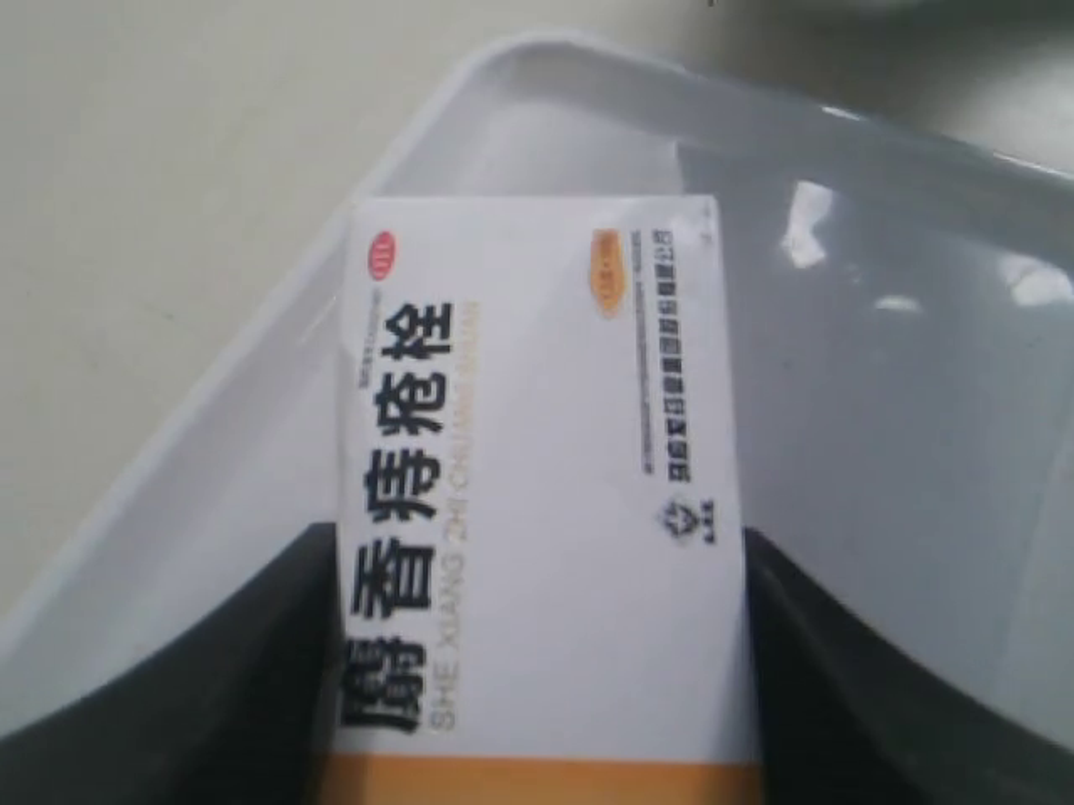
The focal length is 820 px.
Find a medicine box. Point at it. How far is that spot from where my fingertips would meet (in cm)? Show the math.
Where the fingertips would meet: pixel (545, 585), depth ≈ 12.0 cm
Medicine box: pixel (537, 485), depth ≈ 10.1 cm
Forward = object depth − fingertip depth = 10.1 − 12.0 = -1.9 cm
Right of the fingertips ≈ -0.1 cm
Down from the fingertips ≈ -1.7 cm
Distance = √(forward² + right² + down²) = √((-1.9)² + (-0.1)² + (-1.7)²) = 2.6 cm
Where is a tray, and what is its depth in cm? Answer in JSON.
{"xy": [871, 368], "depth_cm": 19.4}
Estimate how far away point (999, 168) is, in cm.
21.5
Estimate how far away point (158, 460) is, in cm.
18.9
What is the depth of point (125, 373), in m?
0.209
